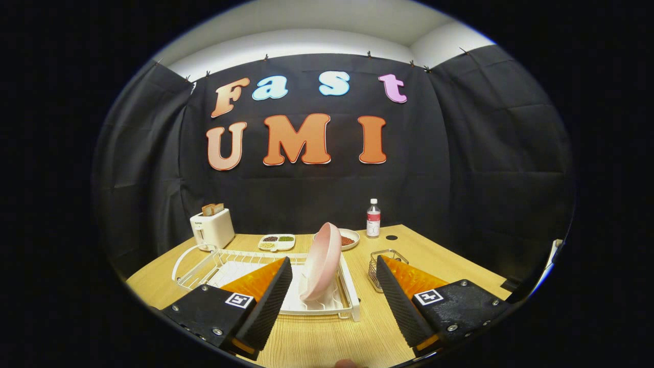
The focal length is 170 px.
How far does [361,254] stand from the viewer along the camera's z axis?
522 millimetres

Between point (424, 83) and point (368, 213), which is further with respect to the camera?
point (424, 83)

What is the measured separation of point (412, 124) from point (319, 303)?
3.352ft

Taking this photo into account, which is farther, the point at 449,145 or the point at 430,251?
the point at 449,145

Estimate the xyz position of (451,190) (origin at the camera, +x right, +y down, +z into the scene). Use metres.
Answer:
(0.738, -0.003, 0.820)

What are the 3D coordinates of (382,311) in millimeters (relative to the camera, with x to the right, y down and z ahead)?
(105, 276, 235)

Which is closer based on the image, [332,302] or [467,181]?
[332,302]

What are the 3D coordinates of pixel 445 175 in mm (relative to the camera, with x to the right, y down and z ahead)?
(695, -105, 835)

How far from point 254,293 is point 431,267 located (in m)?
0.473

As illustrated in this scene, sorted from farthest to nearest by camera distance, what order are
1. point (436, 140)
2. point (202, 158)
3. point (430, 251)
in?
point (436, 140), point (202, 158), point (430, 251)

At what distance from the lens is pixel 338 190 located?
2.661ft

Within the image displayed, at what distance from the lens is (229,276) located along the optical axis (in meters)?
0.346

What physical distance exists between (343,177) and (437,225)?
678mm

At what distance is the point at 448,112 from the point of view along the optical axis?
0.748 meters

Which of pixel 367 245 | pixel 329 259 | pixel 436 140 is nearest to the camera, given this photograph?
pixel 329 259

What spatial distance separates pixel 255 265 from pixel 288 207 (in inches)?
15.90

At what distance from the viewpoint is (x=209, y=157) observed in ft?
2.370

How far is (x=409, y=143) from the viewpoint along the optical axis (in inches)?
32.32

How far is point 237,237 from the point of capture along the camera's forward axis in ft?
2.196

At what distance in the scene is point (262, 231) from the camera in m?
0.796

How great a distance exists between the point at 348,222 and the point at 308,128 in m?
0.576

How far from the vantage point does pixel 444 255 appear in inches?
16.01

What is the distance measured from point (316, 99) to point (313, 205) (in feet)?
2.068
